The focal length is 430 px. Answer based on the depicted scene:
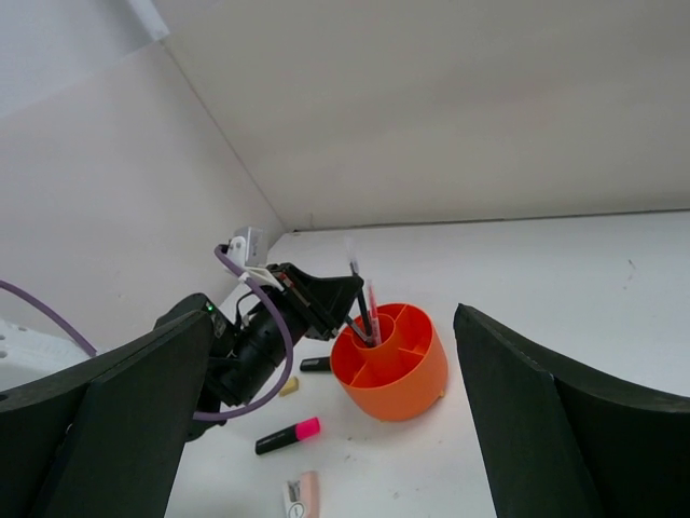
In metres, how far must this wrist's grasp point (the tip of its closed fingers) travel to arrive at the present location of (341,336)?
0.472

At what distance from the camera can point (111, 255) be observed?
88.3 centimetres

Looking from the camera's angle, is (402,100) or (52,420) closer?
(52,420)

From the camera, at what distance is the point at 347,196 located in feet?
3.369

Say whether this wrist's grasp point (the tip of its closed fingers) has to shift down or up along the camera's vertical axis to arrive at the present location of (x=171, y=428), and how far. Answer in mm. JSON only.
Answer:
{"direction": "down", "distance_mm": 26}

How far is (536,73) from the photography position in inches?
25.29

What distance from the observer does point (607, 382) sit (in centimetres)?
8.0

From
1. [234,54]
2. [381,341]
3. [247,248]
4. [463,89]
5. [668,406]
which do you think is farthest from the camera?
[234,54]

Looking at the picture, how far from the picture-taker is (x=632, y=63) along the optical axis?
22.64 inches

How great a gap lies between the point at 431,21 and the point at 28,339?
2.239ft

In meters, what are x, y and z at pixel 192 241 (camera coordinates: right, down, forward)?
(-0.372, -0.050, 1.026)

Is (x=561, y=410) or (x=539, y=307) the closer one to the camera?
(x=561, y=410)

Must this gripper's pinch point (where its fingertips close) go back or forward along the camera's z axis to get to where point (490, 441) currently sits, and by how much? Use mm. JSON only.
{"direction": "back", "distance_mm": 36}

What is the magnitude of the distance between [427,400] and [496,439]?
0.464m

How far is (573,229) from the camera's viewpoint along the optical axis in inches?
28.48

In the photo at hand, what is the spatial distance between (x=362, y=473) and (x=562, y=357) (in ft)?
1.669

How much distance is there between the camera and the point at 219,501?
1.968 ft

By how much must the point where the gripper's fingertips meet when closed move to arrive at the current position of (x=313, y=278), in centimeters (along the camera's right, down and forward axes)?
(-3.3, 0.0, 33.2)

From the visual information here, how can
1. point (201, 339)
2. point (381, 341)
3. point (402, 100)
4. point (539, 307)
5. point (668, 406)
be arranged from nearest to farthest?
point (668, 406), point (201, 339), point (381, 341), point (539, 307), point (402, 100)

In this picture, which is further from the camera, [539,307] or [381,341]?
[539,307]

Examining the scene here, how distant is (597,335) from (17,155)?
3.246 feet

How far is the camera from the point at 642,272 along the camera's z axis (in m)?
0.595

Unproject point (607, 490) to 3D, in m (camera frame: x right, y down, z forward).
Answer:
(0.040, 0.035, 0.065)

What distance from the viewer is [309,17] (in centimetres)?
76.3

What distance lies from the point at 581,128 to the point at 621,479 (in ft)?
2.383

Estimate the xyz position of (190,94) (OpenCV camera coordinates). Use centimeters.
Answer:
(-38.1, -40.8, 103.1)

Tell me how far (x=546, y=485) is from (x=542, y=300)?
0.606 meters
